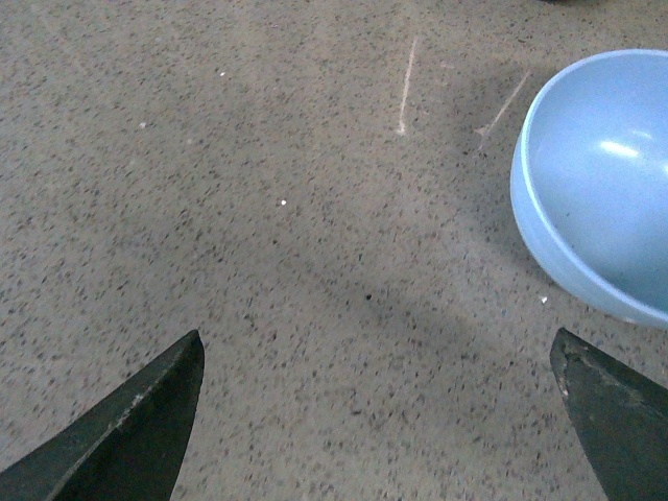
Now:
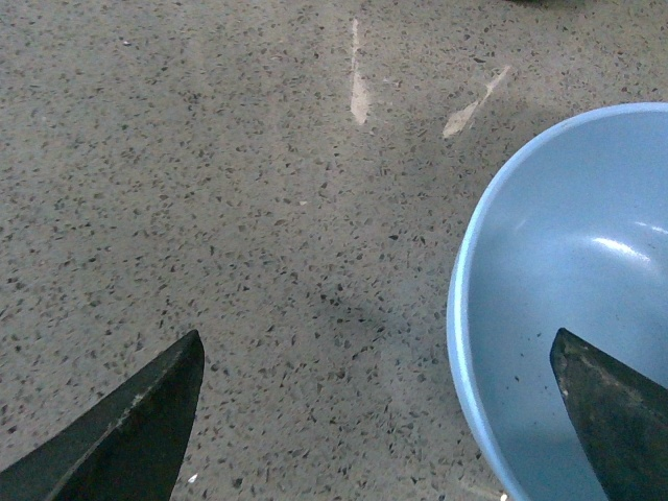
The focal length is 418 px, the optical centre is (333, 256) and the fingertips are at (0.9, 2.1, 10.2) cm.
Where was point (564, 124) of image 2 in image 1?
[578, 63]
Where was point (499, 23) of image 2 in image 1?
[535, 16]
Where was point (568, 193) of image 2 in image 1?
[588, 111]
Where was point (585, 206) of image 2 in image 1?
[601, 121]
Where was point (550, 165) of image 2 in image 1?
[575, 92]
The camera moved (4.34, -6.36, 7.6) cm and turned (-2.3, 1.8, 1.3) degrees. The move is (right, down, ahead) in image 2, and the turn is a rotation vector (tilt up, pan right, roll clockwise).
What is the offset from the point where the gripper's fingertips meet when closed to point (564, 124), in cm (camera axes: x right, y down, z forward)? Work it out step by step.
Match in image 1: (578, 63)
Lens distortion: small
Without the rotation = (578, 63) rotated by (2.3, -1.8, -1.3) degrees = (561, 40)
Shift in y = 40 − 124 = -84 px
Pixels from centre = 40 − 256 = -216 px
Depth = (focal length × move down − pixels from centre × move ahead) ÷ shift = (418 × (-6.36) − (-216) × 7.6) ÷ (-84) = (-2658.48 − (-1641.6)) ÷ (-84) = -1016.88 ÷ (-84) = 12.1 cm
Right of the camera = (x − centre x) × depth ÷ focal length = (564 − 333) × 12.1 ÷ 418 = 6.7 cm
Down from the camera = (y − centre y) × depth ÷ focal length = (124 − 256) × 12.1 ÷ 418 = -3.8 cm
Offset = (right, down, depth) − fingertips = (6.7, -3.8, 12.1) − (0.9, 2.1, 10.2) = (5.8, -5.9, 1.9) cm
Between the fingers? no
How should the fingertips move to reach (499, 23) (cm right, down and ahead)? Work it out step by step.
Match in image 1: (535, 16)
Lens distortion: small
Without the rotation = (535, 16) rotated by (2.3, -1.8, -1.3) degrees = (518, -8)
Shift in y = -8 − 23 = -31 px
Pixels from centre = -8 − 256 = -264 px
Depth = (focal length × move down − pixels from centre × move ahead) ÷ shift = (418 × (-6.36) − (-264) × 7.6) ÷ (-31) = (-2658.48 − (-2006.4)) ÷ (-31) = -652.08 ÷ (-31) = 21.0 cm
Right of the camera ≈ 8.4 cm
Down from the camera ≈ -11.9 cm
Offset = (right, down, depth) − fingertips = (8.4, -11.9, 21.0) − (0.9, 2.1, 10.2) = (7.5, -14.0, 10.8) cm
Between the fingers? no
